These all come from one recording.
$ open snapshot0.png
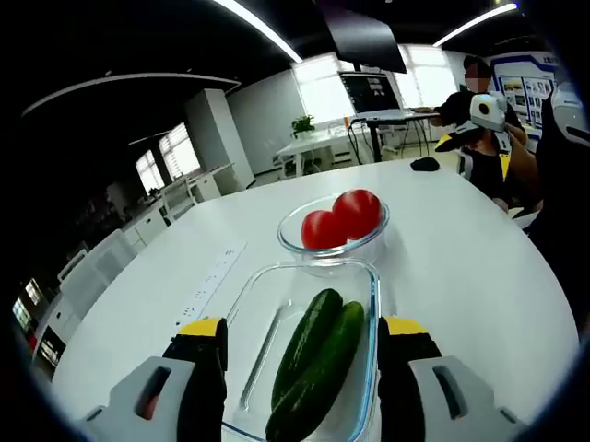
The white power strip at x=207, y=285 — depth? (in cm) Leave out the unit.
32.6

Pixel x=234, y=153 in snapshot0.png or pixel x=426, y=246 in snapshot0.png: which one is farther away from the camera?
pixel x=234, y=153 in snapshot0.png

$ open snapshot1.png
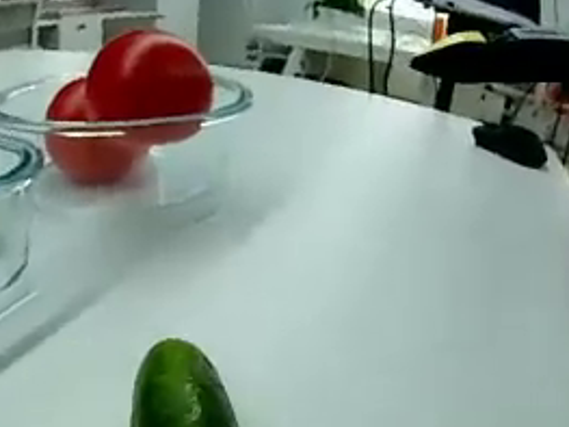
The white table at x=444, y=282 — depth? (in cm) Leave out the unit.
23.5

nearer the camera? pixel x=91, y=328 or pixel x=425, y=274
pixel x=91, y=328

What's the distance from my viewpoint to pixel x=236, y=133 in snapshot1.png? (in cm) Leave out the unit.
42.2

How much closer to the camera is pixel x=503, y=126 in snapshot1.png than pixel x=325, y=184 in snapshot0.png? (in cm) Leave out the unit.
11.0

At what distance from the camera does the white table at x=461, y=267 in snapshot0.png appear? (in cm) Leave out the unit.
19.1

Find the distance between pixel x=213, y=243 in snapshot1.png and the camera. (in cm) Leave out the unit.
24.0

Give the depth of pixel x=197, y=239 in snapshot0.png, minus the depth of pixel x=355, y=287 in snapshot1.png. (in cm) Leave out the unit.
31.6

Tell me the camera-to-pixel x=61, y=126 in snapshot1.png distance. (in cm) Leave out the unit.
19.5

